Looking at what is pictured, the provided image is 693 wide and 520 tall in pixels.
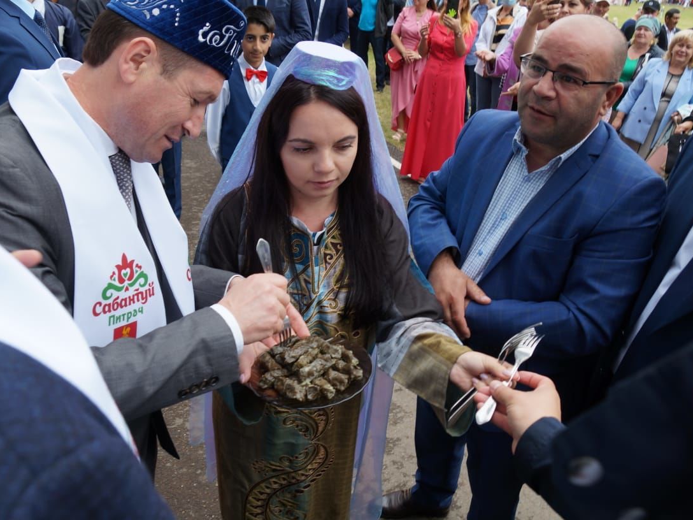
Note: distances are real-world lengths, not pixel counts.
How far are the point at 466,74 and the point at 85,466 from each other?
944 centimetres

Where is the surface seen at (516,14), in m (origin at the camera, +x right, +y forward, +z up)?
(2.04, 7.31, 2.94)

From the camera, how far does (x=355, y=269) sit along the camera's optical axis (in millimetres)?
2119

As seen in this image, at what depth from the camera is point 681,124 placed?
5701 mm

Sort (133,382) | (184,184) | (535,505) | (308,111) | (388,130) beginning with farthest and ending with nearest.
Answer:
(388,130)
(184,184)
(535,505)
(308,111)
(133,382)

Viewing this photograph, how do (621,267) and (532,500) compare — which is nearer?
(621,267)

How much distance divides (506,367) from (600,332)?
1.49 ft

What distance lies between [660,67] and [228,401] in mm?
6611

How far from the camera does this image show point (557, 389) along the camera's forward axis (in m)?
2.43

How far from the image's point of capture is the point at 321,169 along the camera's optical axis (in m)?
2.00

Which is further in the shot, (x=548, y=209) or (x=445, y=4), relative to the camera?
(x=445, y=4)

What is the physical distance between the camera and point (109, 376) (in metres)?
1.40

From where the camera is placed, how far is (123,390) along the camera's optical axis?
1418 millimetres

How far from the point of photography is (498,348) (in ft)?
7.94

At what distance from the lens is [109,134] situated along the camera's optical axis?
169 centimetres

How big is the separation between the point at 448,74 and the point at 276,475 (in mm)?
5745

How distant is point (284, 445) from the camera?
6.95 ft

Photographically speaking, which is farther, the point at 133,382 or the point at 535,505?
the point at 535,505

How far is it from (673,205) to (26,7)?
10.9ft

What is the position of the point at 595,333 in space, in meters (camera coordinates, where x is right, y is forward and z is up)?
(0.87, 2.14, -0.26)

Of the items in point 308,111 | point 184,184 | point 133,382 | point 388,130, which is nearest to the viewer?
point 133,382

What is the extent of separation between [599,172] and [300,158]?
107 cm

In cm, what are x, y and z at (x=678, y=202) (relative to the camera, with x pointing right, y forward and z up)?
(112, 207, 19)
